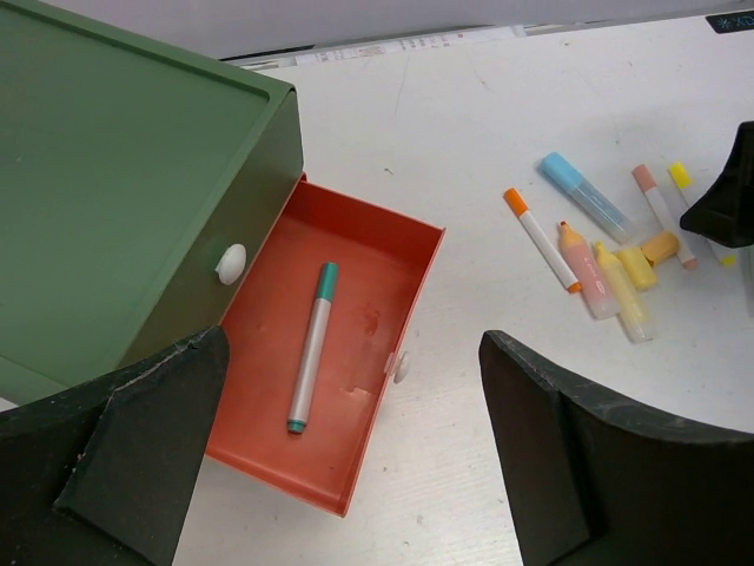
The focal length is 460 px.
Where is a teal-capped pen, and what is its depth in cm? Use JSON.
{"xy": [328, 276], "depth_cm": 34.1}
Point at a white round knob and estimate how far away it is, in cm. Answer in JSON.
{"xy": [231, 265], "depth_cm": 22.8}
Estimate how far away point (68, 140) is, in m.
0.221
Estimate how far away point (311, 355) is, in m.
0.319
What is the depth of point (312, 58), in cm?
55.7
